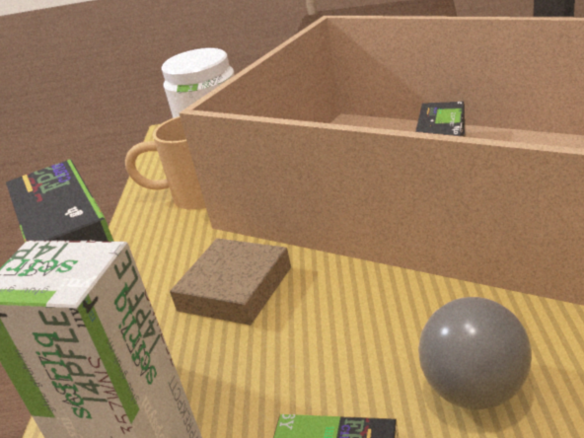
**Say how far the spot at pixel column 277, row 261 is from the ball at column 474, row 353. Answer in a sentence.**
Between the spot at pixel column 277, row 261 and the ball at column 474, row 353, the distance is 0.206 m.

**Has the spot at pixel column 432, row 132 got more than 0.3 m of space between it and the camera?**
Yes

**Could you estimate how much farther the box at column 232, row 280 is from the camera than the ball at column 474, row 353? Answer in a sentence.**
From the camera, the box at column 232, row 280 is more distant than the ball at column 474, row 353 by 0.154 m.

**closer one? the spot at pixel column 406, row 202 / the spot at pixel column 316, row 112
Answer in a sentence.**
Out of the spot at pixel column 406, row 202 and the spot at pixel column 316, row 112, closest to the camera is the spot at pixel column 406, row 202.

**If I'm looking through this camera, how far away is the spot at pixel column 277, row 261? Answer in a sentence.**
In camera coordinates, the spot at pixel column 277, row 261 has a depth of 0.526 m.

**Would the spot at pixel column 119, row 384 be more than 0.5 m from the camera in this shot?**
No

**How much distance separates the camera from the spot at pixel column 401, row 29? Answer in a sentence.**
The spot at pixel column 401, row 29 is at a depth of 0.687 m.

